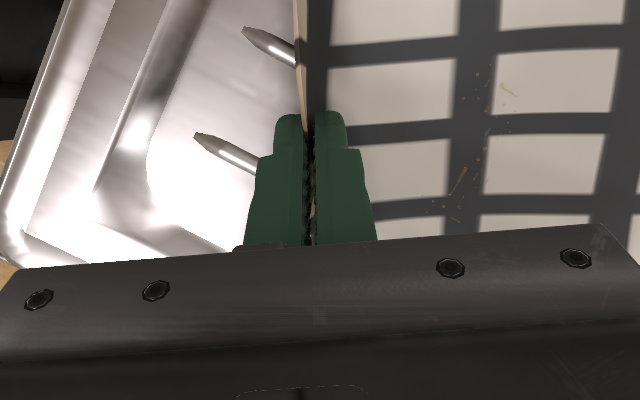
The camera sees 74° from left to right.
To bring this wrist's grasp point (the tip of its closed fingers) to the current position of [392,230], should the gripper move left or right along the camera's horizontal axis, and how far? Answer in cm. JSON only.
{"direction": "right", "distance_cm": 3.2}

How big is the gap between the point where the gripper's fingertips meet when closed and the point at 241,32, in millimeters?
48

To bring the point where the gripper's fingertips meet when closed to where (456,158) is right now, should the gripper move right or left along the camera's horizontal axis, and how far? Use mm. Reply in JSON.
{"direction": "right", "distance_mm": 57}

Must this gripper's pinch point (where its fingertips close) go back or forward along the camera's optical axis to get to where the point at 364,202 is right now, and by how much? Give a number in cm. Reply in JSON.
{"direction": "back", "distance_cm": 5.3}

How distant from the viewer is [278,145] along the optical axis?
0.138m

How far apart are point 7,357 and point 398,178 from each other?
0.134m

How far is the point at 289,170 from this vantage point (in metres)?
0.124

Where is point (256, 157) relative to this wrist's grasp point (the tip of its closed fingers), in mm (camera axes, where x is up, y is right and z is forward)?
(-7, -22, 9)

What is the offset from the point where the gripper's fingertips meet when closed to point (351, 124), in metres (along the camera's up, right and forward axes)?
(0.005, 0.015, 0.002)

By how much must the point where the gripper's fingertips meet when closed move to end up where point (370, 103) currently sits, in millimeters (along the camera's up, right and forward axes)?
(13, 23, 0)

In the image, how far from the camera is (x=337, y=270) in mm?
73

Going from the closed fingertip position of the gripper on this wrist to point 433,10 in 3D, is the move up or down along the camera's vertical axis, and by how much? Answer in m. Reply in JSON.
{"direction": "up", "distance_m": 0.045}

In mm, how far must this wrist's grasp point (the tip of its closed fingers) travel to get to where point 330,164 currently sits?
41

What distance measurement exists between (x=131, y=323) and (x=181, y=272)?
12 mm

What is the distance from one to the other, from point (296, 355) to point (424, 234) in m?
0.120

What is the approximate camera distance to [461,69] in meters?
0.160

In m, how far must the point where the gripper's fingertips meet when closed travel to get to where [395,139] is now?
0.033

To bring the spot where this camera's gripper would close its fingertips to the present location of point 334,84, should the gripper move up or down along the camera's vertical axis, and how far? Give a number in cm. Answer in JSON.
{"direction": "up", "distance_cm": 1.9}

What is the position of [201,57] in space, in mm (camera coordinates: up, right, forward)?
(55, -46, 165)

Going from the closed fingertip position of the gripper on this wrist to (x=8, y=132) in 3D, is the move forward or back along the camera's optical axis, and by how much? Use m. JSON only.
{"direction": "forward", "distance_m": 0.150}
